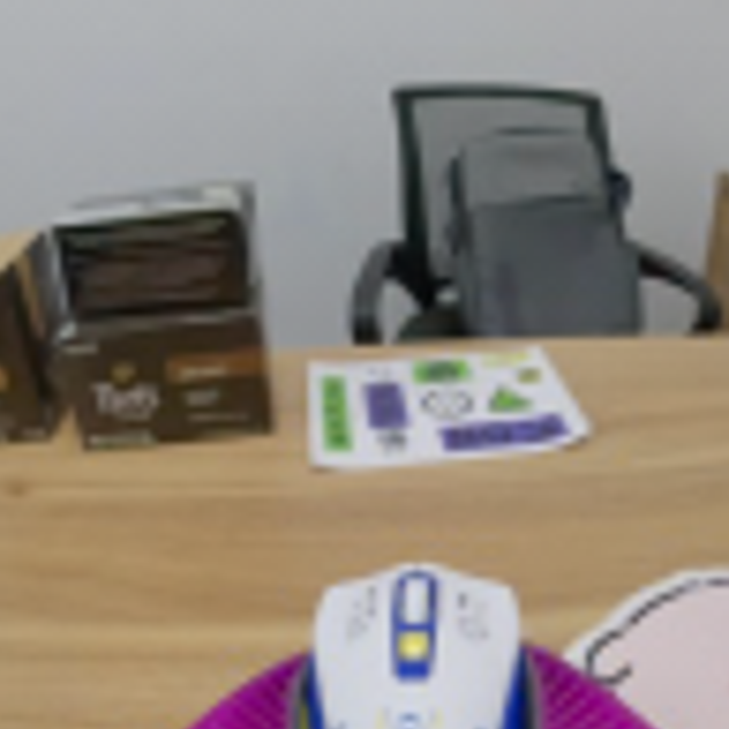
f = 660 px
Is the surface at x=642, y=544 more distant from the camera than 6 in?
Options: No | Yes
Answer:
Yes
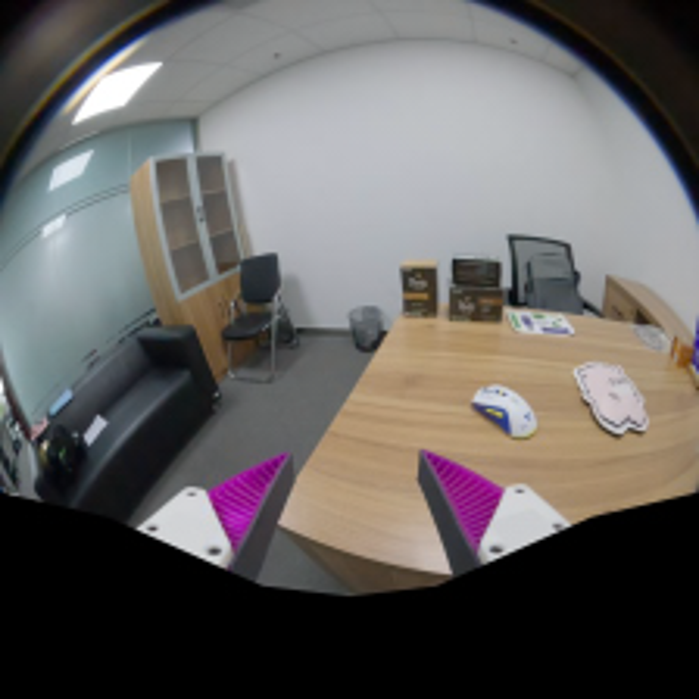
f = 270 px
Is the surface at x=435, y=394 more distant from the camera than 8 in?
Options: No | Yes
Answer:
Yes
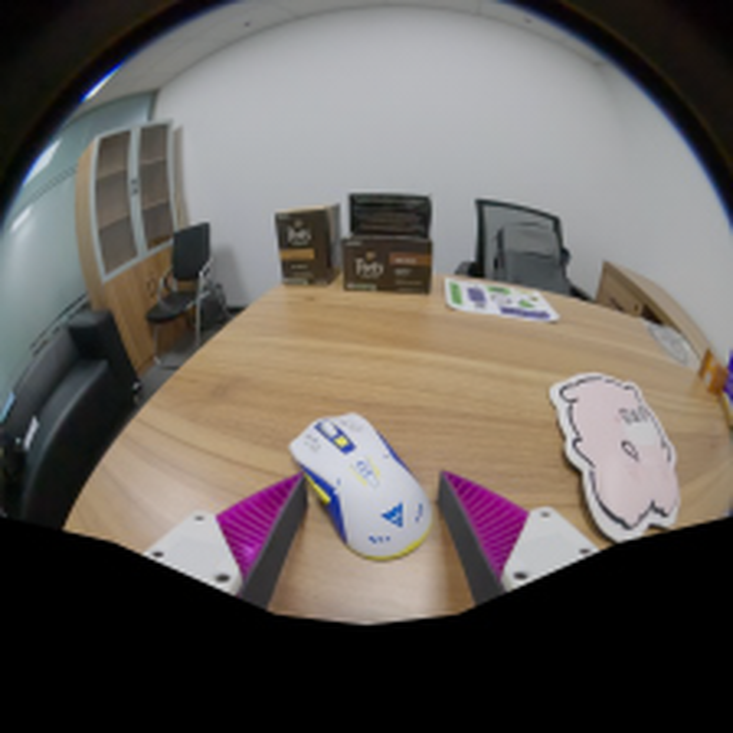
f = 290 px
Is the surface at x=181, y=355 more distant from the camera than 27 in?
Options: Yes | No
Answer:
Yes
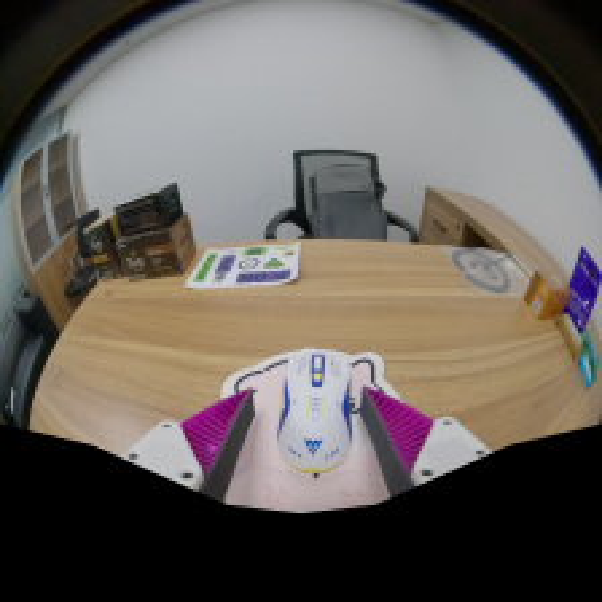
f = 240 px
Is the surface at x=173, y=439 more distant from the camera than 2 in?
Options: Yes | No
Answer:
Yes
